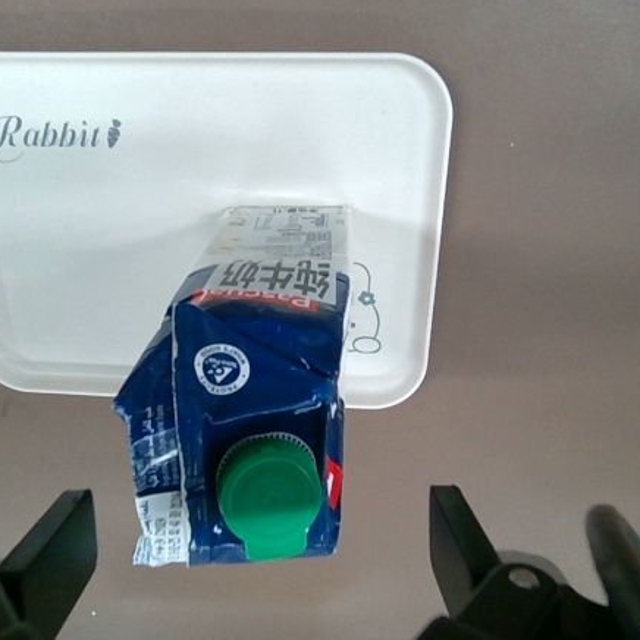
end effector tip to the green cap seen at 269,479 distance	0.7 cm
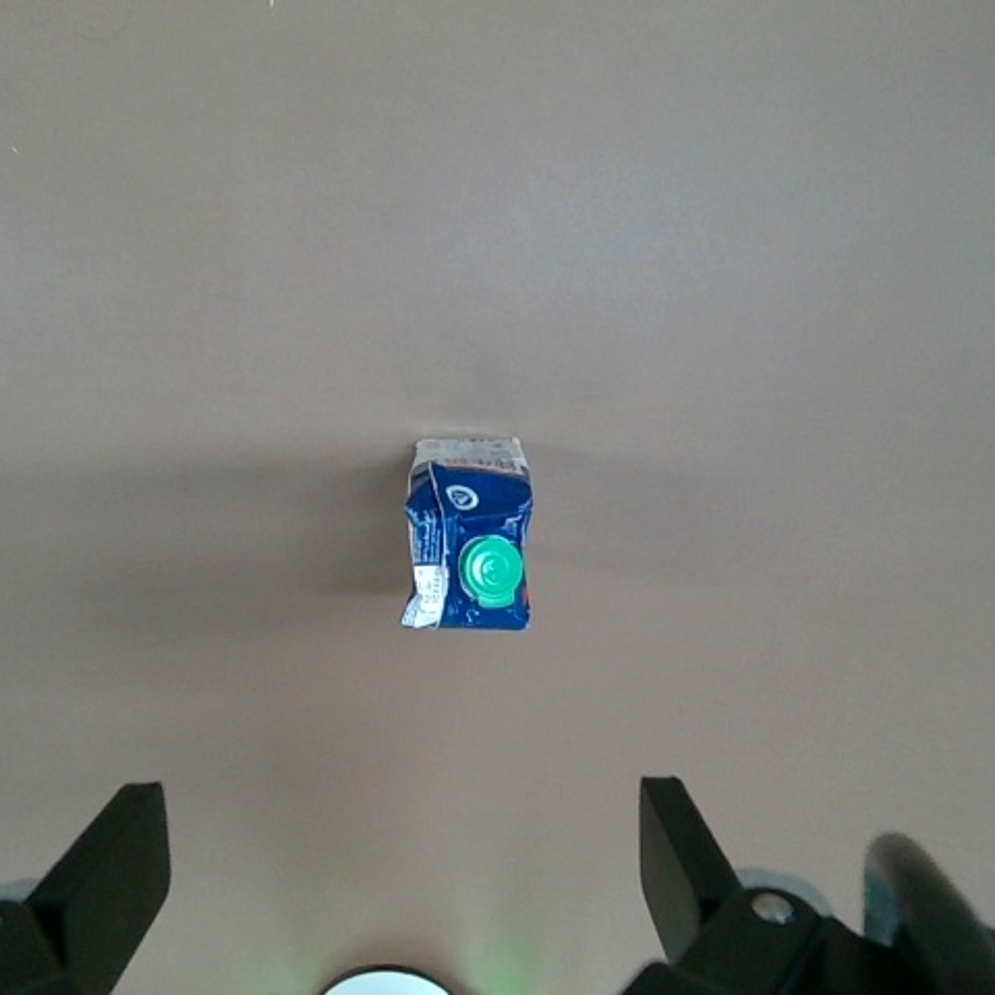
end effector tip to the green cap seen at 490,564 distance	24.0 cm
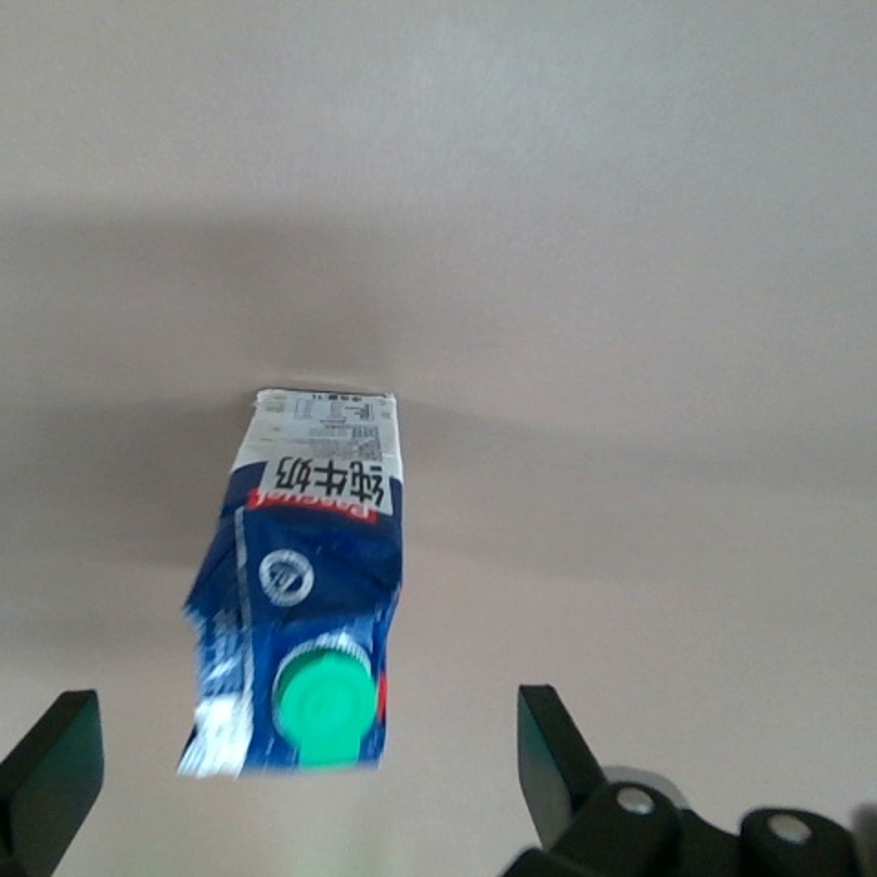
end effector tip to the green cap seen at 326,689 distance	5.2 cm
